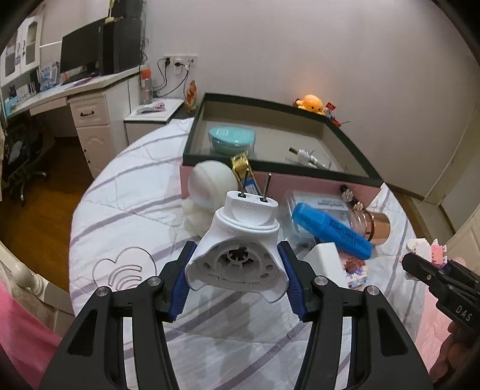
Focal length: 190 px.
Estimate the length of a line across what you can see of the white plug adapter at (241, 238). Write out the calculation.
Actual size ~ 5.7 cm
Edges: (234, 290), (249, 193)
Size in pixels = sqrt((249 - 234)**2 + (290 - 193)**2) = 98 px
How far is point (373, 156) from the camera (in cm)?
145.5
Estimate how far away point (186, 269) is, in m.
0.086
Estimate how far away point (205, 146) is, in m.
0.279
